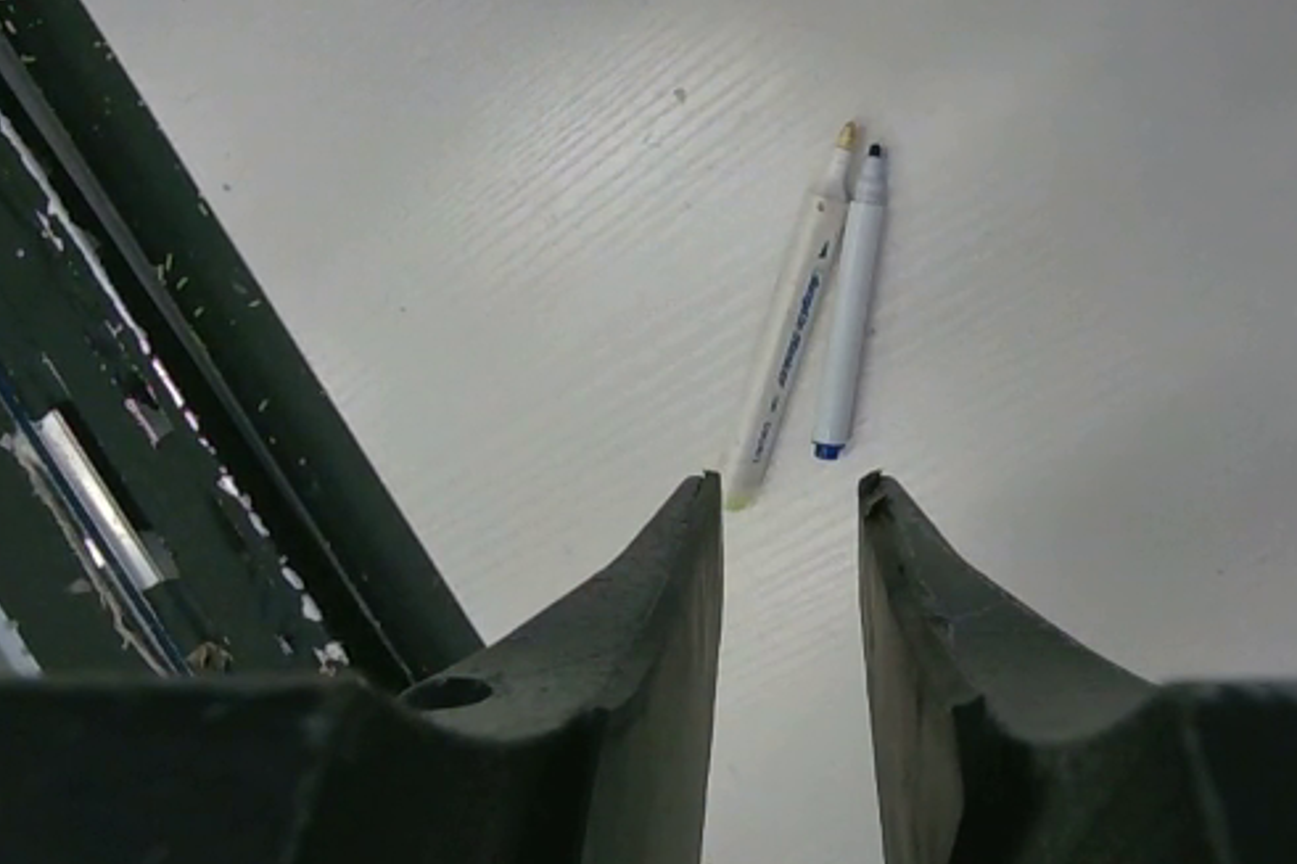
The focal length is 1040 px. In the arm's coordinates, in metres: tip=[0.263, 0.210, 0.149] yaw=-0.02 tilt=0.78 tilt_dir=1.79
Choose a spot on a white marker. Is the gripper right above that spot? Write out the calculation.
White marker: at (806, 276)
Spot straight below the gripper: (905, 366)
Error right in the image ≈ -0.026 m
Error up in the image ≈ 0.024 m
Image right, in the arm's axes = (cos(yaw), sin(yaw)) = (cos(-0.02), sin(-0.02)) = (1.000, -0.020)
Image up, in the arm's axes = (-sin(yaw), cos(yaw)) = (0.020, 1.000)
Move = error right × image right + error up × image up = -0.026 × (1.000, -0.020) + 0.024 × (0.020, 1.000) = (-0.026, 0.025) m
New position = tip + move = (0.263, 0.210) + (-0.026, 0.025) = (0.237, 0.235) m
Length of the move = √((-0.026)² + 0.025²) = 0.036 m
Lined up (within 0.02 m)? 0.036 ≥ 0.02, so no
